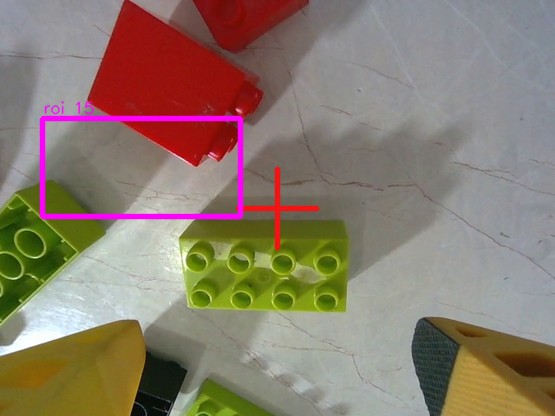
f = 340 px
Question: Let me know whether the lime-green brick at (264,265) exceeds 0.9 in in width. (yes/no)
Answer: Yes

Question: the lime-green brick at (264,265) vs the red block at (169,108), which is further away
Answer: The lime-green brick

